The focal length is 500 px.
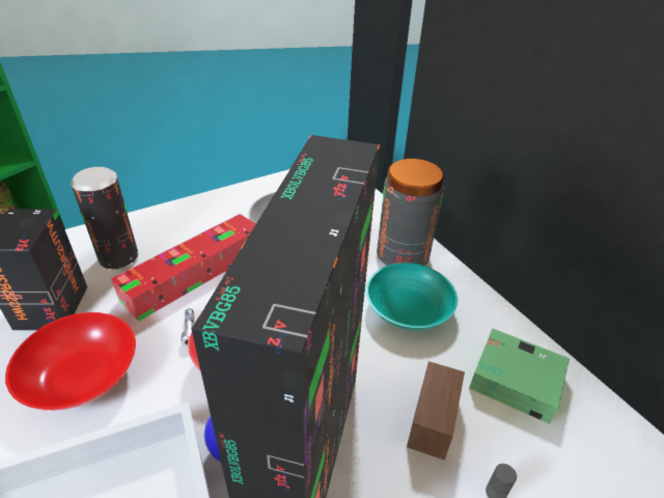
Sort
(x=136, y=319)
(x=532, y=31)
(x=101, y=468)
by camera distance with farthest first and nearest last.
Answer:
1. (x=532, y=31)
2. (x=136, y=319)
3. (x=101, y=468)

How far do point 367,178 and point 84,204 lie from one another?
1.399ft

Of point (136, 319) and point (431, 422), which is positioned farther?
point (136, 319)

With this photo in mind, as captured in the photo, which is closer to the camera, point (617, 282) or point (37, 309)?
point (37, 309)

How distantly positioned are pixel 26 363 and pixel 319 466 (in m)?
0.37

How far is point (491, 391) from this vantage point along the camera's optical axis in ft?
1.75

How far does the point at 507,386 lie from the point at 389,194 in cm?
26.3

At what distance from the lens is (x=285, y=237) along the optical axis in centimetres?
27.8

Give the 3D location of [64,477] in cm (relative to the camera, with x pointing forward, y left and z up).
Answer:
(45.7, 24.6, -21.0)

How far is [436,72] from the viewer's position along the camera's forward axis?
0.88m

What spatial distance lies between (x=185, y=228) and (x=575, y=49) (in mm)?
595

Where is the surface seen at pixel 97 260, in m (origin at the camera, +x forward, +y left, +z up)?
(0.691, 0.326, -0.017)

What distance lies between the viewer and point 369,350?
58.6 cm

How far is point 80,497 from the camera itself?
1.458 feet

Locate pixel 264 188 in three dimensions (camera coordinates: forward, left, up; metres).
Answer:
(0.845, 0.115, 0.103)

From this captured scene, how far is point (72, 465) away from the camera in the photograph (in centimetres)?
45.8

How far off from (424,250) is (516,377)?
0.683 ft

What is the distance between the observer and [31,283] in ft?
1.79

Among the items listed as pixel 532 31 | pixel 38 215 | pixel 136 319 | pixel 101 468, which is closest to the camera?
pixel 101 468

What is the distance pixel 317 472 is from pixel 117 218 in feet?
1.42

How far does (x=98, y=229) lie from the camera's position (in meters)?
0.63

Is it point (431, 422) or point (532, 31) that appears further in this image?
point (532, 31)

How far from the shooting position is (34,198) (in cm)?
154.0
